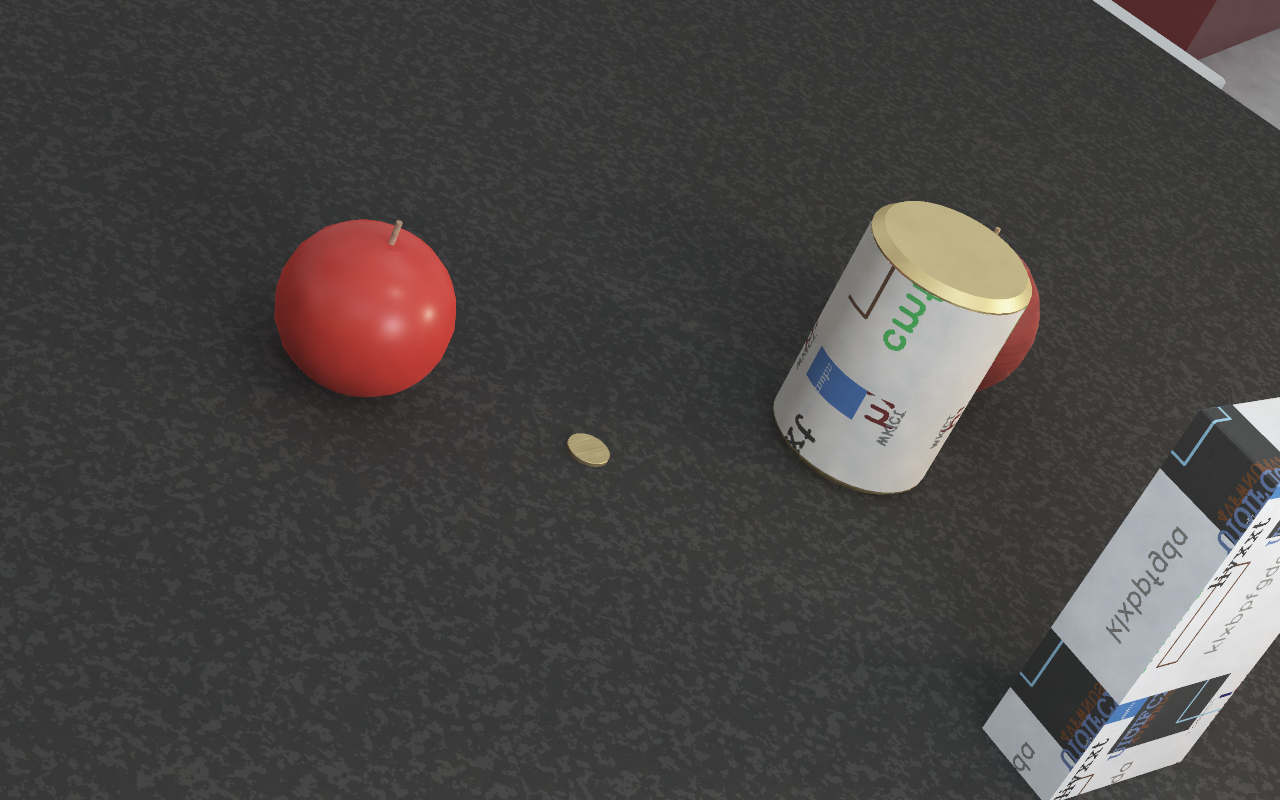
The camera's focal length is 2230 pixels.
Question: Along the viewing direction, how far away is the coin at 588,450, in centimeters?
Answer: 91.2 centimetres.

Question: Tell me how far into the scene the can at 901,347 sits, measured from the camera. Measure in centimeters.
Answer: 92.0 centimetres.

Question: What's the camera's distance to pixel 861,305, in centimeters?
Answer: 92.6 centimetres.

Question: From this vantage point, how far off is pixel 1077,574, in centimeters?
Answer: 98.3 centimetres.

Question: How far does the camera sit from pixel 411,399, in centimeters?
Answer: 89.7 centimetres.

